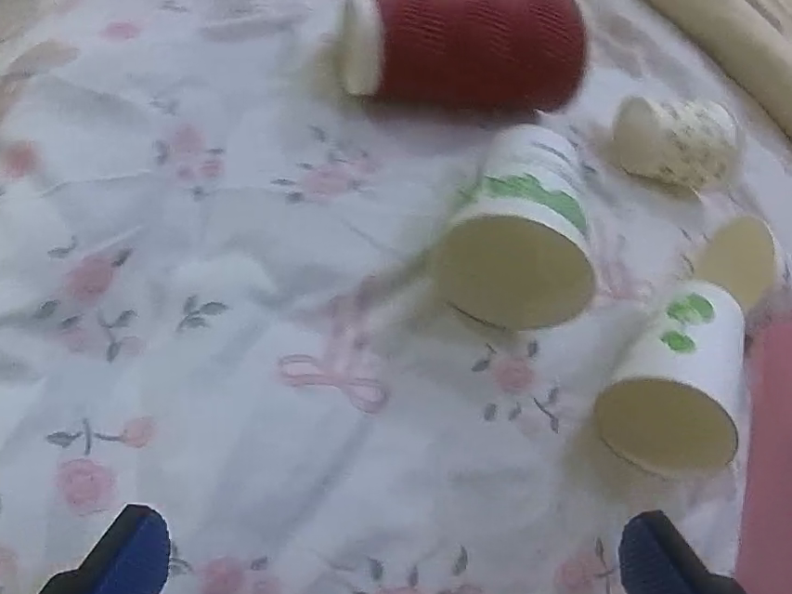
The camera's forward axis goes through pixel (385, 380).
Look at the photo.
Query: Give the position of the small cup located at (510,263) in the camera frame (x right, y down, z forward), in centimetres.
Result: 4.8, -3.7, 22.9
